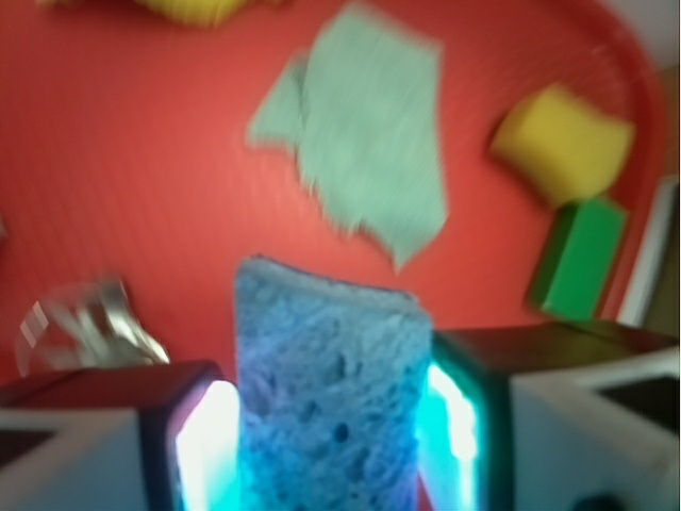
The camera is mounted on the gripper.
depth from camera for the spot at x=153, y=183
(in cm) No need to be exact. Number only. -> 17
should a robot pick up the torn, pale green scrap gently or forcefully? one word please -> gently
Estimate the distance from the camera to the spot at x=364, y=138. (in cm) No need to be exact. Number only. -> 18
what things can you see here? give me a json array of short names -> ["red tray", "blue sponge", "torn pale green scrap", "yellow block", "green block", "shiny metallic object", "yellow object at the top edge", "gripper jaws"]
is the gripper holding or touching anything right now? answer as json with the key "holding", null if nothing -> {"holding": "blue sponge"}
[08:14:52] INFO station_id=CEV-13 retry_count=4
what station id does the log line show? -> the station id is CEV-13.
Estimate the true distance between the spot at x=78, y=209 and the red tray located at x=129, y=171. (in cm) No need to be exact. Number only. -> 3
